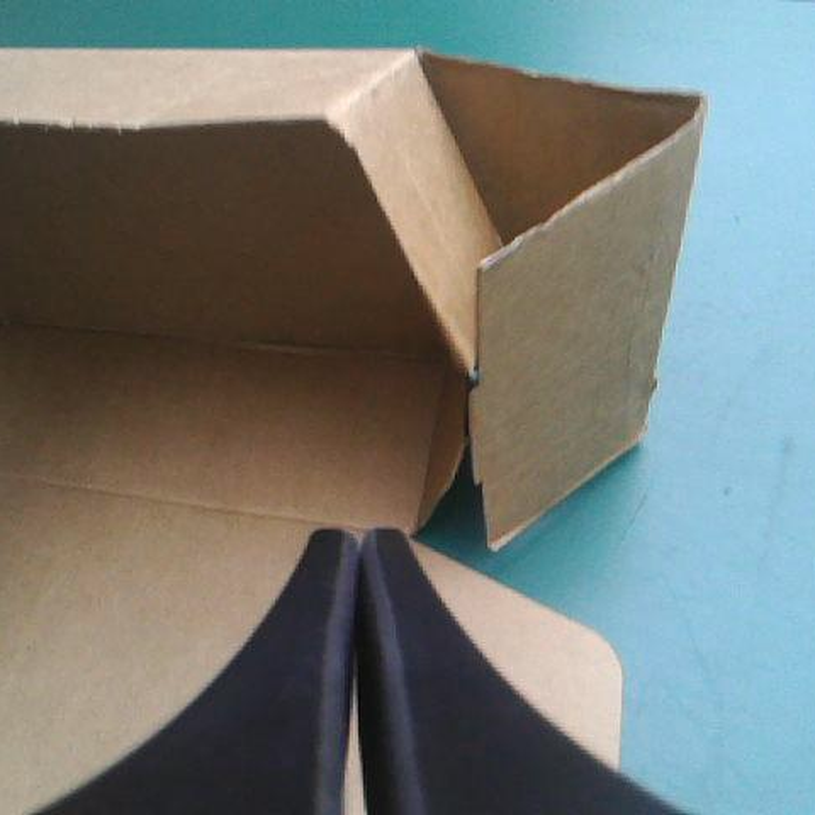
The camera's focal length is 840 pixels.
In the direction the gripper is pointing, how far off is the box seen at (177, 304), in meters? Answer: 0.318
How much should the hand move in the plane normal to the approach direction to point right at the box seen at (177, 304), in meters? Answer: left by 0.091, down by 0.051
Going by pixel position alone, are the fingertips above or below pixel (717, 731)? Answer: above
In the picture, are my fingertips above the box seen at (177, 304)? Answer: no
